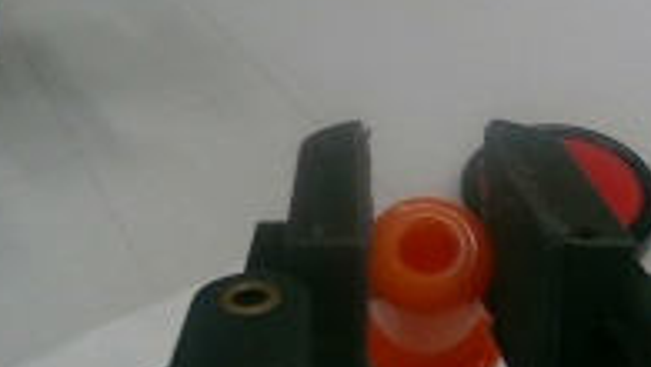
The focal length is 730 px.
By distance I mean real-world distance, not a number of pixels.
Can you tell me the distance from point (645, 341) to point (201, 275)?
20.5 centimetres

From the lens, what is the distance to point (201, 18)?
0.40 metres

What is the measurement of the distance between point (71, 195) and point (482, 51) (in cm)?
19.6

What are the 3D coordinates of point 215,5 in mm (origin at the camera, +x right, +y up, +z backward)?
(-62, 101, -407)

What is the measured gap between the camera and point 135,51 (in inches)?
14.80

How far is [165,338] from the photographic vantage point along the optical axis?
23.8 centimetres

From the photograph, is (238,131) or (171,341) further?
(238,131)

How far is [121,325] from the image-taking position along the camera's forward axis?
24.4 centimetres

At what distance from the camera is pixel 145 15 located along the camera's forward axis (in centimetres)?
40.5

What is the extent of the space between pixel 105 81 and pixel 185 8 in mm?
74

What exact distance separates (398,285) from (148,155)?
0.24 metres

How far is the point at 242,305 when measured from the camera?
0.07 metres

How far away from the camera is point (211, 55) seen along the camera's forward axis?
1.205 ft

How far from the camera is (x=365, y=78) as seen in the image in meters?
0.34

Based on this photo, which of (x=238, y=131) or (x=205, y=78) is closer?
(x=238, y=131)

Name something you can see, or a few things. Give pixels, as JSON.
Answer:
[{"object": "disc", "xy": [612, 181]}]

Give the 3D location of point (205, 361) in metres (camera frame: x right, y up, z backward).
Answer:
(-0.010, -0.015, -0.063)

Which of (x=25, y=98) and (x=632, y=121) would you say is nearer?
(x=632, y=121)
